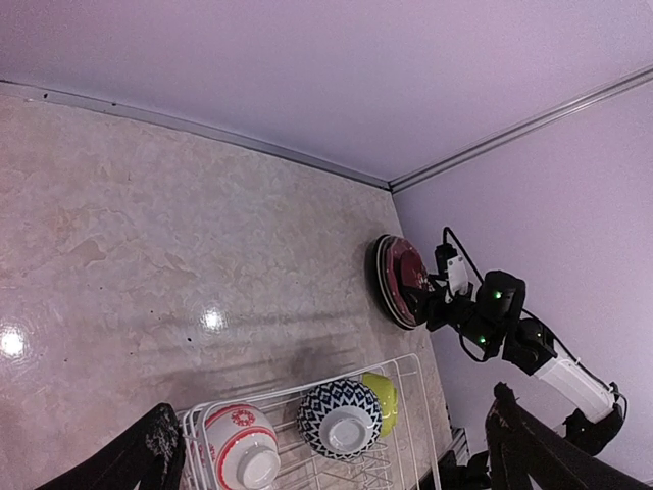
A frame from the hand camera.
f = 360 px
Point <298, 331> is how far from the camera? 54.4 centimeters
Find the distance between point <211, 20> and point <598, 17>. 63.7 centimeters
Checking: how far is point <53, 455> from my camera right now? 22.9 centimeters
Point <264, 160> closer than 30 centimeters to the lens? no
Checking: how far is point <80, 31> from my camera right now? 29.1 centimeters
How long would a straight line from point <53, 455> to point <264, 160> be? 54.0 centimeters
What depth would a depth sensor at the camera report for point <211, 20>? 35.5 centimeters
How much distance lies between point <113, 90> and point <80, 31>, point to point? 11.9 centimeters
